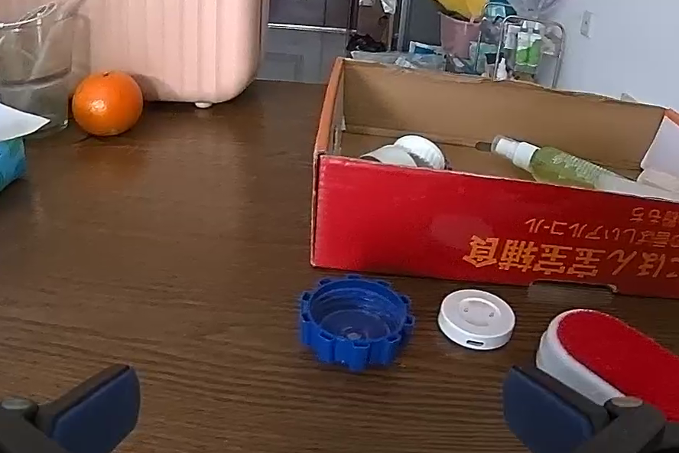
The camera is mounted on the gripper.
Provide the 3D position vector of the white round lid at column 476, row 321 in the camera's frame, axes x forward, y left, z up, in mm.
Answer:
[287, -80, -48]
